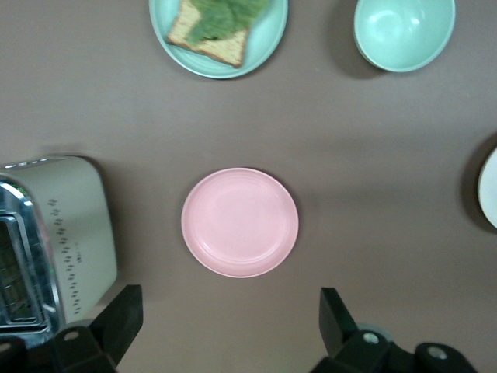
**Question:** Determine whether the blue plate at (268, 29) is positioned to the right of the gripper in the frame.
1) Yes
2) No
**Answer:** 1) Yes

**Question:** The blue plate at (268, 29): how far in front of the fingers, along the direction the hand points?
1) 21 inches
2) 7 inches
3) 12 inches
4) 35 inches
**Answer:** 3) 12 inches

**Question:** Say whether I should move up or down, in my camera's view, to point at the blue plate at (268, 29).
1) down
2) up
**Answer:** 2) up

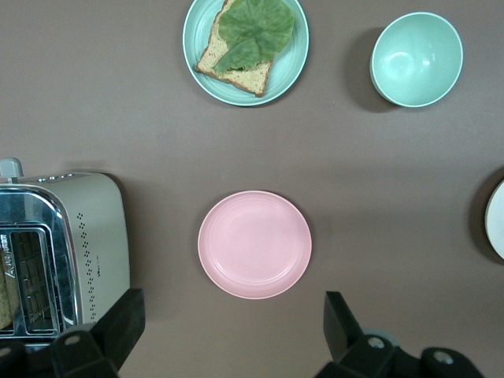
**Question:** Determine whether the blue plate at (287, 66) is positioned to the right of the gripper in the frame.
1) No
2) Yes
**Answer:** 2) Yes

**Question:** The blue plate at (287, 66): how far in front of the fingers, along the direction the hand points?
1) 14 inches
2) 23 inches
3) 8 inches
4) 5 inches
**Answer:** 1) 14 inches

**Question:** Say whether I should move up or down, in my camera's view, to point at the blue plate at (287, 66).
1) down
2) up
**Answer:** 2) up

